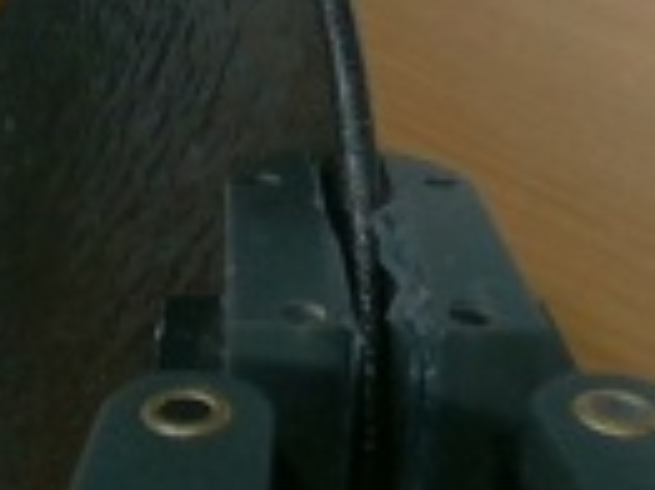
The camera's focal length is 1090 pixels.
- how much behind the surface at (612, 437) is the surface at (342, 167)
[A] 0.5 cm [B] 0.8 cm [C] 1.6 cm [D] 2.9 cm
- [D] 2.9 cm
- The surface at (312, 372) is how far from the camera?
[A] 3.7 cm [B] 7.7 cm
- [B] 7.7 cm
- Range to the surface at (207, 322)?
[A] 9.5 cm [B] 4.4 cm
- [A] 9.5 cm
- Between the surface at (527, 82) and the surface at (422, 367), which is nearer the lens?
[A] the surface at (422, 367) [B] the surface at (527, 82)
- [A] the surface at (422, 367)
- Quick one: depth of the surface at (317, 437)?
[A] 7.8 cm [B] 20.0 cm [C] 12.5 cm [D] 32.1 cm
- [A] 7.8 cm
